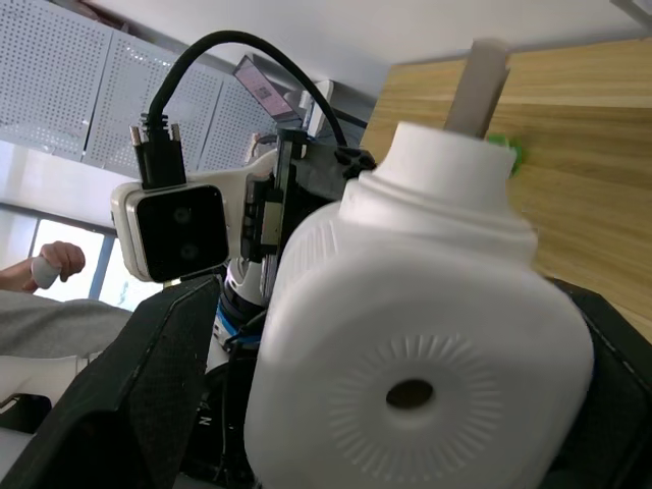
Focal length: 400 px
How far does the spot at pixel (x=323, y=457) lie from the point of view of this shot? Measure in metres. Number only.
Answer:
0.072
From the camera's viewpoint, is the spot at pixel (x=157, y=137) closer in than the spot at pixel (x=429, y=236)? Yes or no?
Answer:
No.
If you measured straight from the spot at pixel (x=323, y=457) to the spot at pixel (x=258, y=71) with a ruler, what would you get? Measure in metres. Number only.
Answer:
1.070
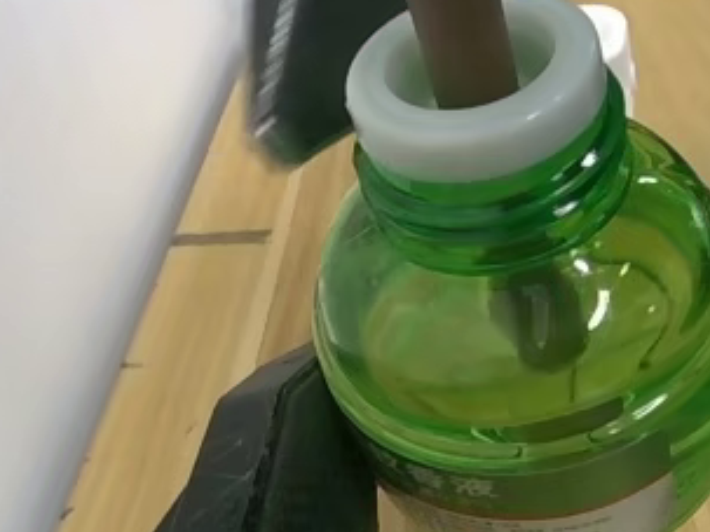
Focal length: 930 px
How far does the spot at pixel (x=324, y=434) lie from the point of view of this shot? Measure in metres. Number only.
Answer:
0.087
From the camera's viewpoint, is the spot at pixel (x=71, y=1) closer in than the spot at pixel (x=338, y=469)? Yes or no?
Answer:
No.
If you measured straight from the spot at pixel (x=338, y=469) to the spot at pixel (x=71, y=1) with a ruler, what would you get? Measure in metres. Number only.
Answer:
0.358
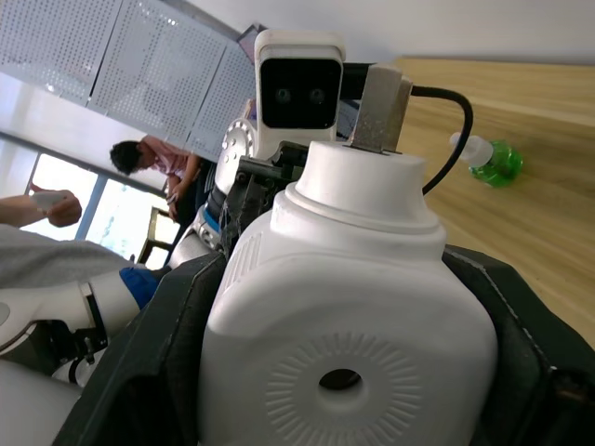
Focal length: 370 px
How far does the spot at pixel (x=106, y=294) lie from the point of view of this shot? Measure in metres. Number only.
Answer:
0.316
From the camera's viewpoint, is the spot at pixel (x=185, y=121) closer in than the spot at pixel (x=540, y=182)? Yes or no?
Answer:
No.
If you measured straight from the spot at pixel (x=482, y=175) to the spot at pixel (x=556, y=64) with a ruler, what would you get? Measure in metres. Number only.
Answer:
0.139
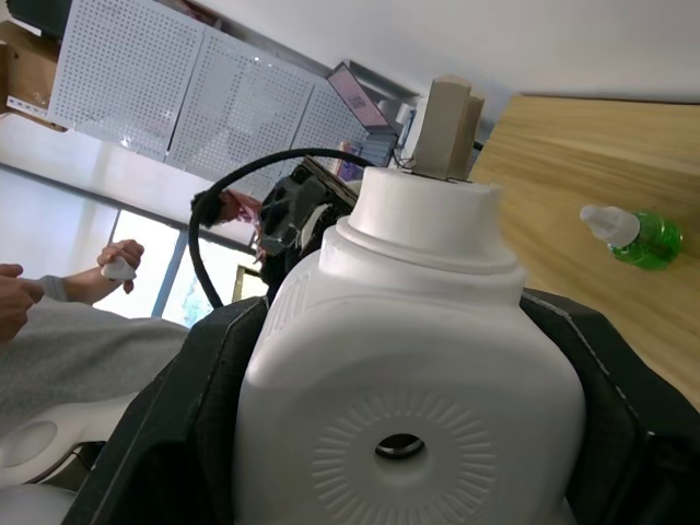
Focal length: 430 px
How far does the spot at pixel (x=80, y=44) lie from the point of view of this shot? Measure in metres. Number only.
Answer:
1.184
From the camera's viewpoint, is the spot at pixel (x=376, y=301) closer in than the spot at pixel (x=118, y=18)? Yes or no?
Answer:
Yes.
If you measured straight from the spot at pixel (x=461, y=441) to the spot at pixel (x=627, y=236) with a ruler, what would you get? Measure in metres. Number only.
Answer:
0.320
